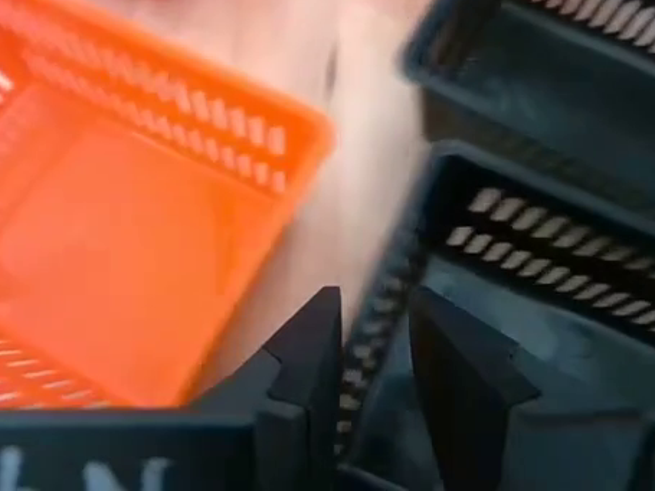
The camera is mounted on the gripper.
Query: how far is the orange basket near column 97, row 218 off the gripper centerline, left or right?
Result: Left: 108 millimetres.
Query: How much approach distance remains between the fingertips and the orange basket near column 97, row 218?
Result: ~80 millimetres.
